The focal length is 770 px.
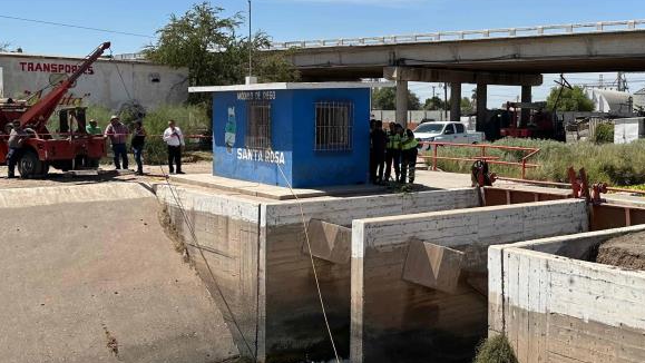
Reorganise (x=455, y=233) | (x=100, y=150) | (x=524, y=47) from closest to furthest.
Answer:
1. (x=455, y=233)
2. (x=100, y=150)
3. (x=524, y=47)

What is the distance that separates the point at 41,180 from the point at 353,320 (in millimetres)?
11302

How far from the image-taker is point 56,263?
50.3 feet

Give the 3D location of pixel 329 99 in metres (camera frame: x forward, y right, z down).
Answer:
(17.60, 0.16, -1.89)

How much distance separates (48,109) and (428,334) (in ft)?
44.6

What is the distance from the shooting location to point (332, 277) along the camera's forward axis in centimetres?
1544

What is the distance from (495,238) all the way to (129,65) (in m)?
25.8

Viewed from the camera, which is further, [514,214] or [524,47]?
[524,47]

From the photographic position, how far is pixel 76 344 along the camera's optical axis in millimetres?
13624

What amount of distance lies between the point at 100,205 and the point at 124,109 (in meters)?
18.6

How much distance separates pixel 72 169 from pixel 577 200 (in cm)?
1342

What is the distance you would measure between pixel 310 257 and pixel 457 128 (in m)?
20.0

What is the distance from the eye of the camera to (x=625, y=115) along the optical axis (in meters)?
57.6

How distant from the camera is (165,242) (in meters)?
17.1

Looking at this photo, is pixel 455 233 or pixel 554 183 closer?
pixel 455 233

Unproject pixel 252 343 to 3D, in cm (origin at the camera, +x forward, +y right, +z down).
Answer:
(1512, -135, 314)

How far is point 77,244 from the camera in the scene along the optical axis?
631 inches

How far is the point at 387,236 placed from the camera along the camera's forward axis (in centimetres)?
1272

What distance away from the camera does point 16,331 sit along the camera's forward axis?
1351 centimetres

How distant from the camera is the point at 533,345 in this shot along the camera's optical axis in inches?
390

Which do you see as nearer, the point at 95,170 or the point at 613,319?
the point at 613,319

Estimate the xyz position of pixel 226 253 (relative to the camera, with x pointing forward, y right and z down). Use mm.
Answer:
(15799, -1935, 1454)

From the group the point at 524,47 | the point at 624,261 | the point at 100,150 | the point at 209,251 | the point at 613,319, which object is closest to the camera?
the point at 613,319
